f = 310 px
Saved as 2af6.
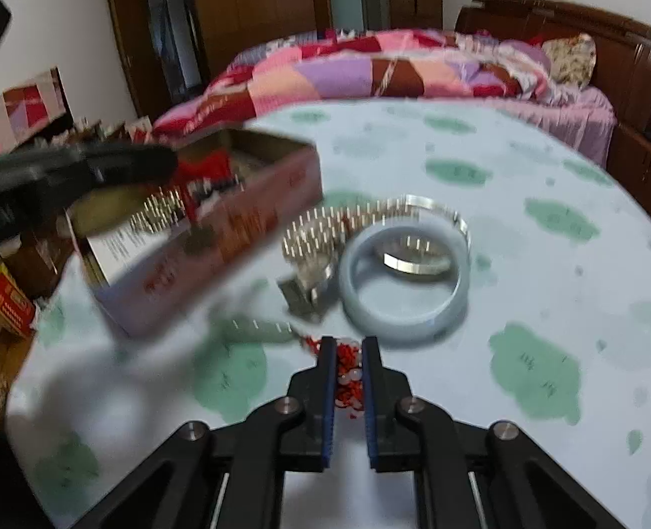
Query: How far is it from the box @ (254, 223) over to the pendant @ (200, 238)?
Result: approximately 4.4 centimeters
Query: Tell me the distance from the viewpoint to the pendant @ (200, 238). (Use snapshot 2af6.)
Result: approximately 18.0 centimeters
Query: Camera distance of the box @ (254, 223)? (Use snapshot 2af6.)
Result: approximately 21.1 centimeters
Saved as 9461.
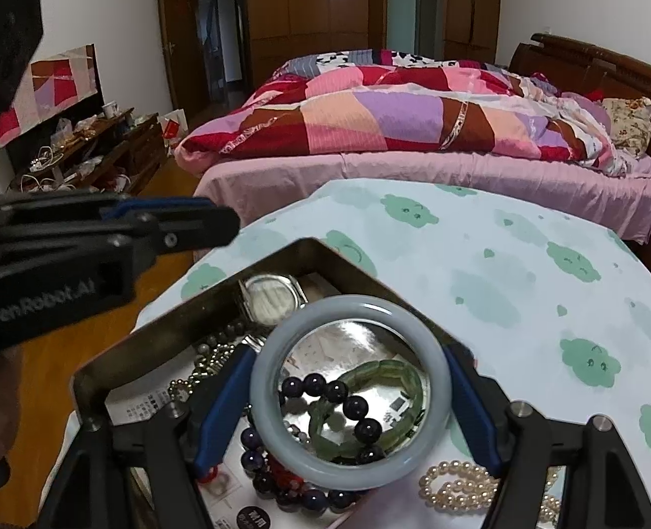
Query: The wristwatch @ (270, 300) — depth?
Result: approximately 18.9 centimeters
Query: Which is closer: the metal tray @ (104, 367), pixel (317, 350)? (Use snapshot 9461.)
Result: the metal tray @ (104, 367)
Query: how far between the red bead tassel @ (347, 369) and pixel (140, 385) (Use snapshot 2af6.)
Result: approximately 12.3 centimeters
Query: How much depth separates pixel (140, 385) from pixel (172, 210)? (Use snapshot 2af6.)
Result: approximately 11.1 centimeters
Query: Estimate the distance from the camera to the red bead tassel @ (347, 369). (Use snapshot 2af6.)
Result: approximately 11.2 centimeters
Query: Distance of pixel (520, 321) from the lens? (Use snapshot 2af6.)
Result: approximately 14.4 centimeters
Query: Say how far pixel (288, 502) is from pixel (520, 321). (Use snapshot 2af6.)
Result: approximately 14.9 centimeters
